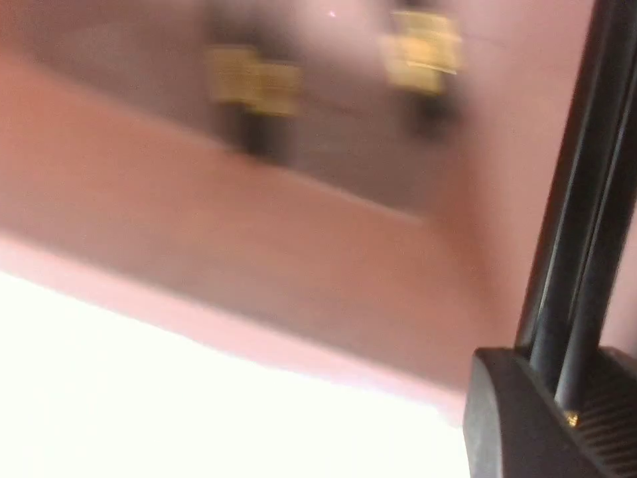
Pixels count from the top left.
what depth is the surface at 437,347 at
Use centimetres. 19 centimetres
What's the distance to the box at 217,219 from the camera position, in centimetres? 21 centimetres
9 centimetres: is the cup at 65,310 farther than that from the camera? I can't tell, because I don't see any cup.
